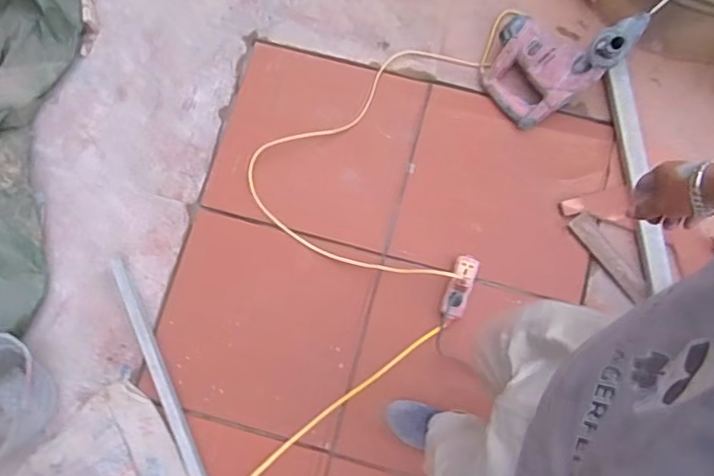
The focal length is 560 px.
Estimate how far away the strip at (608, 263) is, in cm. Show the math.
Opposite edges: (575, 215), (644, 299)
Physical span: about 28.4 cm
Span in pixels = sqrt((644 - 575)^2 + (299 - 215)^2) = 109 px
Depth = focal length * physical span / span in pixels = 560 * 28.4 / 109 = 145.9 cm
